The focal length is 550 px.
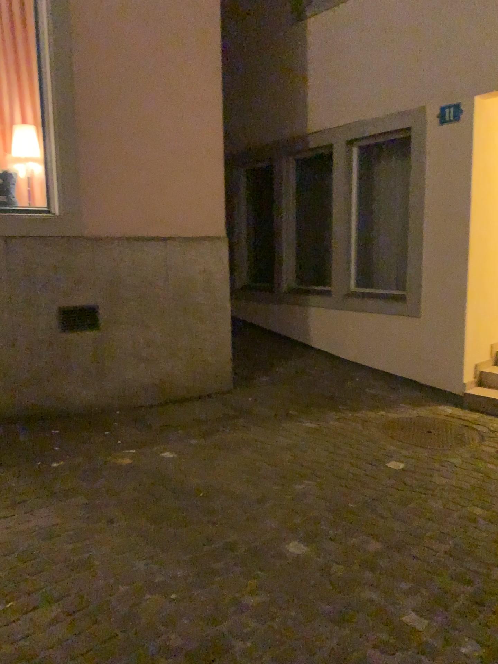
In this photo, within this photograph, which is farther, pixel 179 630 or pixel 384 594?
pixel 384 594

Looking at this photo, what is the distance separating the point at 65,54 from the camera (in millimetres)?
4082

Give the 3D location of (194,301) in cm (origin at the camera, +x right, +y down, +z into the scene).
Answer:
(-47, -21, 485)

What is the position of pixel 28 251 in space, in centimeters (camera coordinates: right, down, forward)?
(-162, -54, 407)

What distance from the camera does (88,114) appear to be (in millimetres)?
4219

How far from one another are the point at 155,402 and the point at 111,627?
2.75 meters

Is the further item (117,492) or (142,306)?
(142,306)

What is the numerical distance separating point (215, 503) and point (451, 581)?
118 cm

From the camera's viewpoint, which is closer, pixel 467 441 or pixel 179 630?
pixel 179 630

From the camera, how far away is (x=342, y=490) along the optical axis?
309 centimetres

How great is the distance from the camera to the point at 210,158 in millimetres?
4848

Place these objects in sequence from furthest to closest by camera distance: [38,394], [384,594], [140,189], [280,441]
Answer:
[140,189] → [38,394] → [280,441] → [384,594]

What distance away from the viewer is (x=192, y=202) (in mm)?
4773

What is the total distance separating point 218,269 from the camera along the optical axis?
4.95 metres

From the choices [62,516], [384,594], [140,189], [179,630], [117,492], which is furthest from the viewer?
[140,189]

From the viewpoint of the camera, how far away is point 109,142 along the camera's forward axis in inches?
170

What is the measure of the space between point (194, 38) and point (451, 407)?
3778 millimetres

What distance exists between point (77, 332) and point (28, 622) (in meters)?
2.61

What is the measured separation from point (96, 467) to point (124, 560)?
1.02 m

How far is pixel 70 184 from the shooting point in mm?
4207

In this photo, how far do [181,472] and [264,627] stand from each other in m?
1.35

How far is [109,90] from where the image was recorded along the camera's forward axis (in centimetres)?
427

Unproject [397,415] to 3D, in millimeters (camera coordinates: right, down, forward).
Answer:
(1196, 725, 4430)
